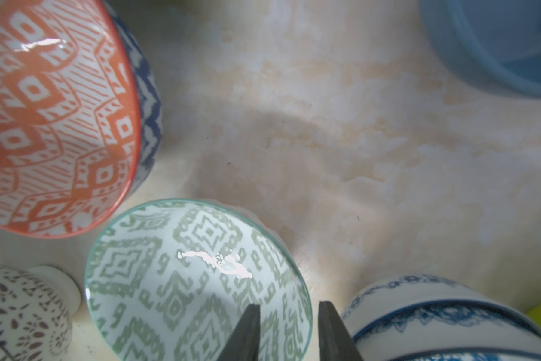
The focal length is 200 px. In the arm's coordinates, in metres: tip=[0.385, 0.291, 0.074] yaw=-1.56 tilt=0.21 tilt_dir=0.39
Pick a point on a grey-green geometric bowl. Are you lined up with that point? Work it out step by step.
Grey-green geometric bowl: at (185, 260)
Spot straight below the gripper: (293, 239)
Offset right in the image ≈ -0.067 m
Offset up in the image ≈ 0.000 m
Image right, in the arm's axes = (cos(yaw), sin(yaw)) = (cos(-1.56), sin(-1.56)) = (0.011, -1.000)
Image up, in the arm's axes = (-sin(yaw), cos(yaw)) = (1.000, 0.011)
Move = offset right × image right + offset up × image up = -0.067 × (0.011, -1.000) + 0.000 × (1.000, 0.011) = (-0.001, 0.067) m
Target = tip + move = (0.385, 0.291) + (-0.001, 0.067) = (0.384, 0.358) m
Length of the move = √((-0.001)² + 0.067²) = 0.067 m
Lined up (within 0.02 m)? 0.067 ≥ 0.02, so no
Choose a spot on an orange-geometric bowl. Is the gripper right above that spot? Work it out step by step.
Orange-geometric bowl: at (71, 129)
Spot straight below the gripper: (293, 239)
Offset right in the image ≈ -0.137 m
Offset up in the image ≈ 0.073 m
Image right, in the arm's axes = (cos(yaw), sin(yaw)) = (cos(-1.56), sin(-1.56)) = (0.011, -1.000)
Image up, in the arm's axes = (-sin(yaw), cos(yaw)) = (1.000, 0.011)
Move = offset right × image right + offset up × image up = -0.137 × (0.011, -1.000) + 0.073 × (1.000, 0.011) = (0.071, 0.138) m
Target = tip + move = (0.385, 0.291) + (0.071, 0.138) = (0.456, 0.429) m
Length of the move = √(0.071² + 0.138²) = 0.155 m
Lined up (within 0.02 m)? 0.155 ≥ 0.02, so no
